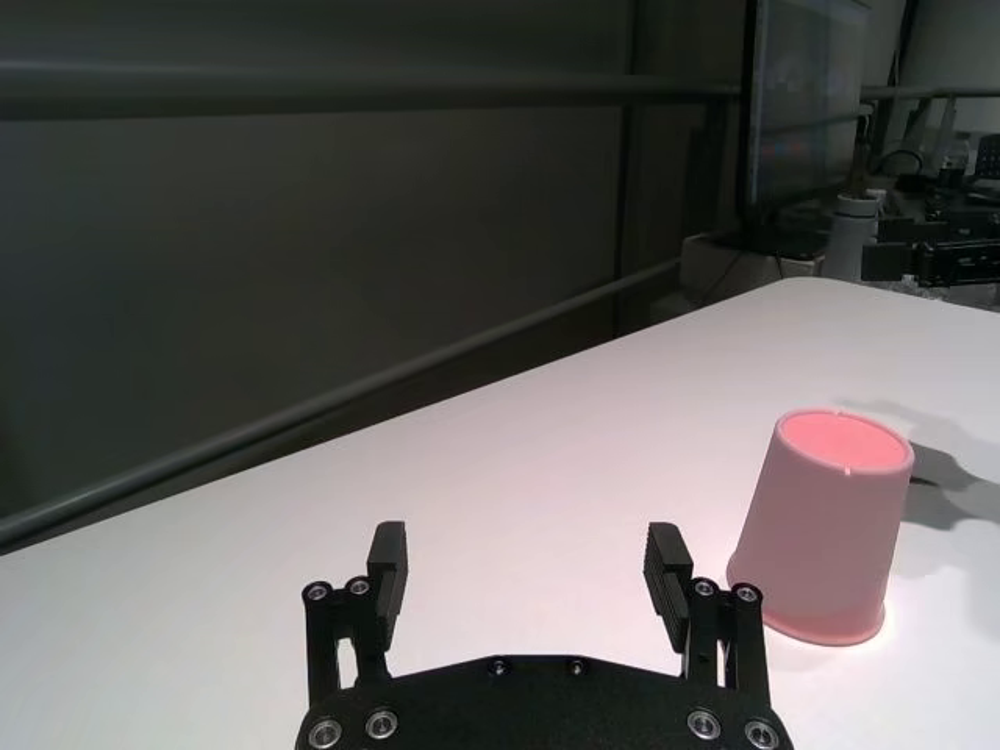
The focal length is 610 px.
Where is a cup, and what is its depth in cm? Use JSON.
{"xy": [821, 527], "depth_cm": 23.9}
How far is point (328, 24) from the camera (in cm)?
80.3
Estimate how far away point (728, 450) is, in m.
0.403
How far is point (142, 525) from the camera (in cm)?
33.4
